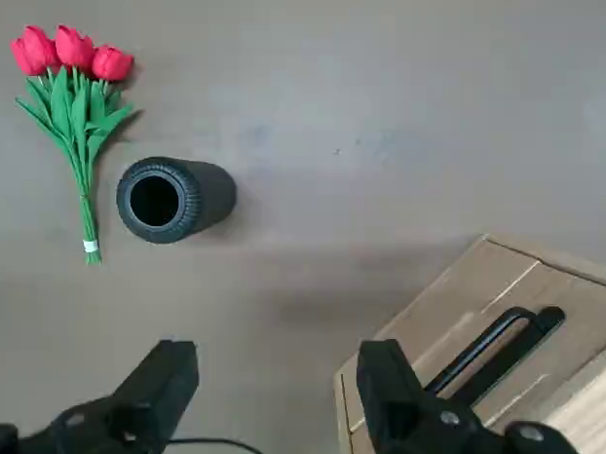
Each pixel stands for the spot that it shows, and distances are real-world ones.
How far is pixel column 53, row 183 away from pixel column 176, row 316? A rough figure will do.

Close to 29 cm.

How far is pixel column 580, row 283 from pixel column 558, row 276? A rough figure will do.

The distance is about 3 cm.

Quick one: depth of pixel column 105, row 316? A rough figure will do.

The camera is 62 cm from pixel column 105, row 316.

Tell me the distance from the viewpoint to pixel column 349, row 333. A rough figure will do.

Looks like 61 cm.

